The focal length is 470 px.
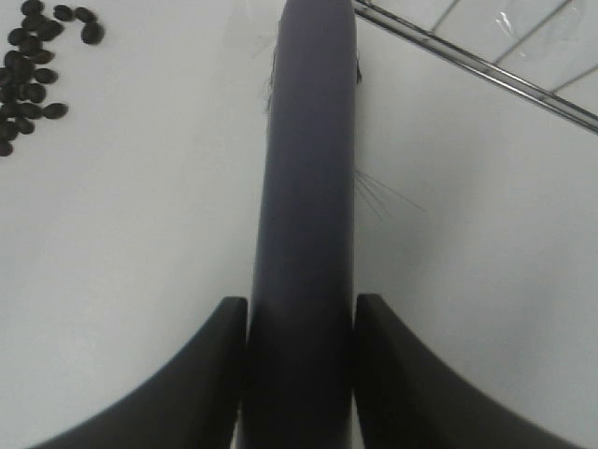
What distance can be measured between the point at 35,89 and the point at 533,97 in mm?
256

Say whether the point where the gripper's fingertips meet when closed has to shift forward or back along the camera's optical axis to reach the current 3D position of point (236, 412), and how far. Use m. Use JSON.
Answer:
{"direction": "back", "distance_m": 0.022}

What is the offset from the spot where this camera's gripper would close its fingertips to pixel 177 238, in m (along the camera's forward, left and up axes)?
(0.108, 0.060, 0.017)

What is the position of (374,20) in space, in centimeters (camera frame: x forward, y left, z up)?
(25.0, -4.0, 10.0)

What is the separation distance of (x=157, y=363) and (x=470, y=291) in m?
0.16

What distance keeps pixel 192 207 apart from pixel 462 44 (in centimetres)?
16.9

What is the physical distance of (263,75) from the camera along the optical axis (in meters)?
0.24

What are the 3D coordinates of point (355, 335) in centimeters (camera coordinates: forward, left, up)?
(11.0, -1.3, -3.0)

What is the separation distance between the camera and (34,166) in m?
0.22

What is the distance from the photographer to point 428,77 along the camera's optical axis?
0.826 ft

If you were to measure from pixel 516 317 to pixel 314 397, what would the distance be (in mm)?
184

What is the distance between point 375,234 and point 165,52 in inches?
5.50

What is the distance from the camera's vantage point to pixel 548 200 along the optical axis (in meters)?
0.26

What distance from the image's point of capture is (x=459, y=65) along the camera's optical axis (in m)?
0.26

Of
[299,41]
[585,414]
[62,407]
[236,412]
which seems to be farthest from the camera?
[585,414]

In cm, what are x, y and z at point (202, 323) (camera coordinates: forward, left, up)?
(22.7, 4.7, -5.6)

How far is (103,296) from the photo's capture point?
0.22 m

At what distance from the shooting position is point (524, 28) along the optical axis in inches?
10.29

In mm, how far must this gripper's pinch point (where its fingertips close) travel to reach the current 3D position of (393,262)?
131

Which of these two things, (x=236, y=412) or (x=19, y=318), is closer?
(x=236, y=412)

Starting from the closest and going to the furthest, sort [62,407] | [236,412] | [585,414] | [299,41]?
[236,412] < [299,41] < [62,407] < [585,414]

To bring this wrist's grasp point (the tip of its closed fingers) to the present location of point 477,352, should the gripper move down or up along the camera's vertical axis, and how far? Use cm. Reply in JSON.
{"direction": "down", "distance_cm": 4.3}

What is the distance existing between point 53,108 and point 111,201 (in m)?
0.05

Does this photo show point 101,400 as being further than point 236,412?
Yes

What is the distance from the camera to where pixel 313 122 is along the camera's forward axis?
12.2cm

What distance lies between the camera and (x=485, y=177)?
9.90 inches

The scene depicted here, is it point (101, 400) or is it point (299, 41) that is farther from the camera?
point (101, 400)
